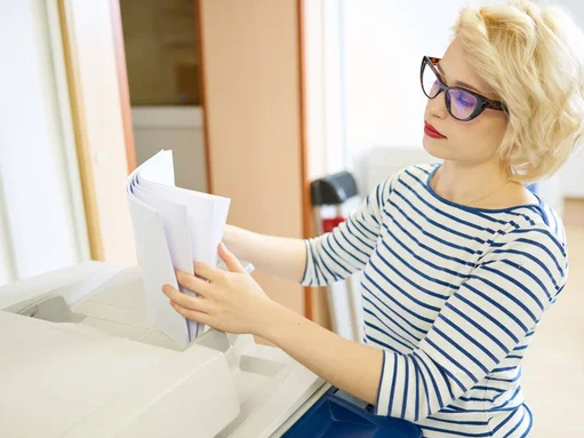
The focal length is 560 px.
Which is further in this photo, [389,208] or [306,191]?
[306,191]

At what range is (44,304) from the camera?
0.93 metres

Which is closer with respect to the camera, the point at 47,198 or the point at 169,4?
the point at 47,198

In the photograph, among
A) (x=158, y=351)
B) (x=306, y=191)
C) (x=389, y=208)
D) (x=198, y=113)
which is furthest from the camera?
(x=198, y=113)

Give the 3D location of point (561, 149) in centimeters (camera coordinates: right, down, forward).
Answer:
(42, -11, 87)

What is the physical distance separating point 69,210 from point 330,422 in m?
0.83

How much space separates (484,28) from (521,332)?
439 millimetres

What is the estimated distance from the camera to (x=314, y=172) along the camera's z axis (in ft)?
6.67

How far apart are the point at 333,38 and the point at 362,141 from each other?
1.55 ft

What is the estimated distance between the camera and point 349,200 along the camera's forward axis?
2098 mm

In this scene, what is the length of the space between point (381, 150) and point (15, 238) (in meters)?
1.43

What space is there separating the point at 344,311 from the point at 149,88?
58.4 inches

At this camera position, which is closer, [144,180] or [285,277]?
[144,180]

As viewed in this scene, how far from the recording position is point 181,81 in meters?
2.69

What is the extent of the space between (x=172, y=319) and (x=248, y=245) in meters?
0.33

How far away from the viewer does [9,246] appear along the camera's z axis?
47.4 inches

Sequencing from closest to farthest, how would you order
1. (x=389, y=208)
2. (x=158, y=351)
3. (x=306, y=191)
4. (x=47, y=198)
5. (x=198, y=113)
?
(x=158, y=351)
(x=389, y=208)
(x=47, y=198)
(x=306, y=191)
(x=198, y=113)

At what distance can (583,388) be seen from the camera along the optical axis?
6.88ft

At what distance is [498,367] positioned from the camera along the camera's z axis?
0.86 meters

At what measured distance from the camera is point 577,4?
3863mm

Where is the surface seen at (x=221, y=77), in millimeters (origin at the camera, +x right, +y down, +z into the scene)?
(-259, -518, 2059)

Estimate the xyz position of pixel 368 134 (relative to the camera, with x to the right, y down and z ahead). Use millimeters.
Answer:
(325, -359, 2379)

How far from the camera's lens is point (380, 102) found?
2.41 m
